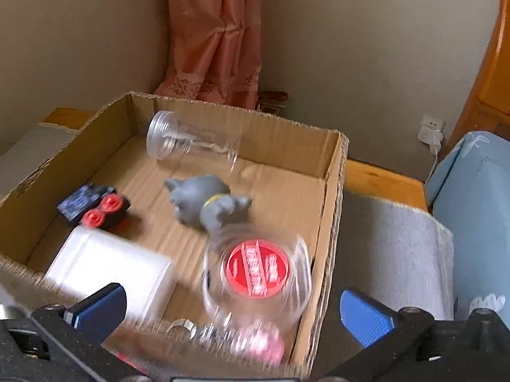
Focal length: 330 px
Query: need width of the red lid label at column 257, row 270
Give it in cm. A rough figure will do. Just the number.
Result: 4
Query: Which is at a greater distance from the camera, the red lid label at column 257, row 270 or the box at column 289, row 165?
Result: box
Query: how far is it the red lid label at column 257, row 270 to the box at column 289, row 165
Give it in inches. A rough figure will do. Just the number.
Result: 7
